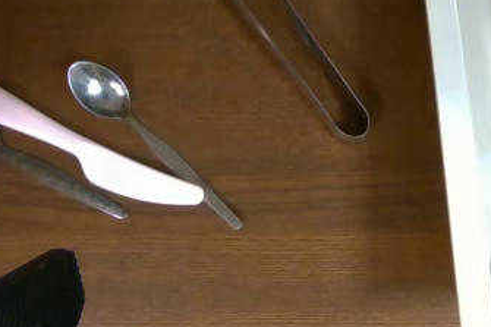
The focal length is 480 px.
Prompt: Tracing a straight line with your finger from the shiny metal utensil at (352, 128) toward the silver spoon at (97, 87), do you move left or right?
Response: left

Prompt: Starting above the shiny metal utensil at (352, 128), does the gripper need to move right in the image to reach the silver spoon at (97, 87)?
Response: no

